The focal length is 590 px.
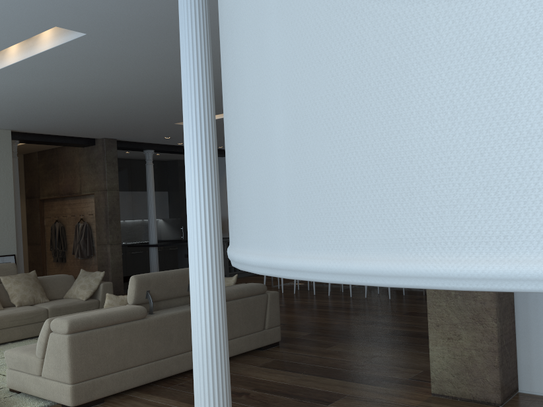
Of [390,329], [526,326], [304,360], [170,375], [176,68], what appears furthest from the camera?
[390,329]

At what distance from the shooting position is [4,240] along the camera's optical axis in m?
9.23

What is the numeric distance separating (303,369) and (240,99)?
5063 millimetres

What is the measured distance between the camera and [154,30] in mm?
4887

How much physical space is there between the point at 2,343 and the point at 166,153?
21.5 feet

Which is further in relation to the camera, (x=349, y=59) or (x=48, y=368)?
(x=48, y=368)

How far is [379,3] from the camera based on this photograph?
0.34 metres

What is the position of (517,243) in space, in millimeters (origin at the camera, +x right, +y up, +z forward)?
(124, -20, 296)

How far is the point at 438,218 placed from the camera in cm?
32

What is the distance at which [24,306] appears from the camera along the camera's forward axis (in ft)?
24.6

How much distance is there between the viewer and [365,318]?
7638mm

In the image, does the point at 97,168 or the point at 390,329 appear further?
the point at 97,168

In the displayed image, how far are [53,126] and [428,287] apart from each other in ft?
31.9

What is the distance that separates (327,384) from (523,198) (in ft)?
15.5

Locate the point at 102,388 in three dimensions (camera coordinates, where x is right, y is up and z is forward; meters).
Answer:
(-1.32, -1.44, 4.53)

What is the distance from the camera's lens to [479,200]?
31cm

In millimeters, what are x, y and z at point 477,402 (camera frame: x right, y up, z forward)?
(1462, -1413, 4149)

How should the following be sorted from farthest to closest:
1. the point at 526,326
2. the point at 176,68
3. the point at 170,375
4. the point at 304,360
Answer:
the point at 176,68, the point at 304,360, the point at 170,375, the point at 526,326

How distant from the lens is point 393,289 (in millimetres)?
10310

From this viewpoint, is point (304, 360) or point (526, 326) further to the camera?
point (304, 360)

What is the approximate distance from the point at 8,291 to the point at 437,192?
8.06 m

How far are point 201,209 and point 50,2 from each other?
2332 millimetres

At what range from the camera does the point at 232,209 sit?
1.69ft
